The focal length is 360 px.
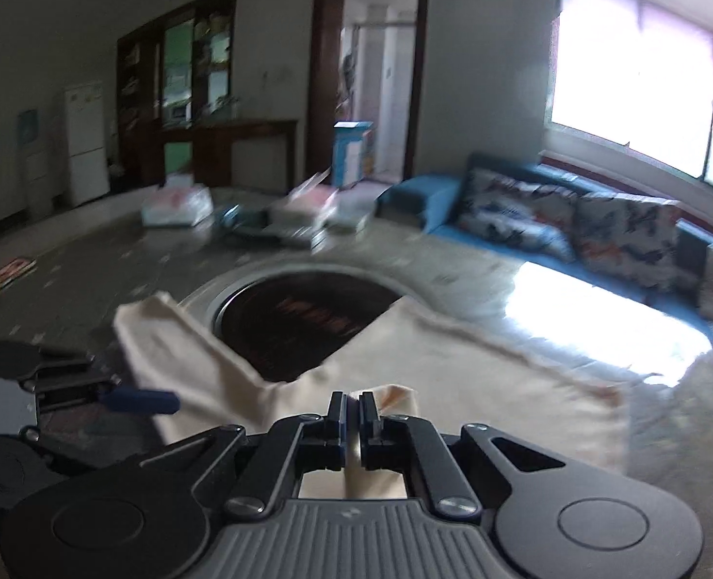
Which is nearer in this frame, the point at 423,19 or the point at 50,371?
the point at 50,371

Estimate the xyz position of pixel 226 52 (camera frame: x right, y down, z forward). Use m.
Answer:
(-1.152, -2.182, 2.588)

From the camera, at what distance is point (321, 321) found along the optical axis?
1.256 feet

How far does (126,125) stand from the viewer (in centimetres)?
342.5

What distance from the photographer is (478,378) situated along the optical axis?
0.306 m

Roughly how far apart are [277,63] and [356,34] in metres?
1.827

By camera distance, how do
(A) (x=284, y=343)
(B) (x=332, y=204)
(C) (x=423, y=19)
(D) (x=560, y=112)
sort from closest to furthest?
(A) (x=284, y=343), (B) (x=332, y=204), (C) (x=423, y=19), (D) (x=560, y=112)

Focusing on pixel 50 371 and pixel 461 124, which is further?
pixel 461 124

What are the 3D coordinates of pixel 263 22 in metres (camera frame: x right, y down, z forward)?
(-0.700, -2.092, 2.154)

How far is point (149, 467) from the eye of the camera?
0.197 ft

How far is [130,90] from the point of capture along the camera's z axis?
10.552ft

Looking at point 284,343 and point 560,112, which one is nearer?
point 284,343

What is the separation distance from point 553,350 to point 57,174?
4.732m

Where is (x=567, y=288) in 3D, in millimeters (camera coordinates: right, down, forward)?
(336, -8, 503)

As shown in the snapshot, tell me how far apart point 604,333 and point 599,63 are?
2.618m

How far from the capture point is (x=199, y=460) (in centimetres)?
6.8

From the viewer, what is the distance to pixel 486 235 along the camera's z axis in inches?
62.17

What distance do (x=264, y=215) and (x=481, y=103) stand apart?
5.770ft

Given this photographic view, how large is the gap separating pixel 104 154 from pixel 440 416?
440.3cm

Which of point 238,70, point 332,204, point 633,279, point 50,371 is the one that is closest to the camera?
point 50,371

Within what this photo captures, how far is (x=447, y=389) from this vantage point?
29.3 cm

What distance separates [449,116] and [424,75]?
0.298m

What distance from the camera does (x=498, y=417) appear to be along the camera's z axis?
10.42 inches
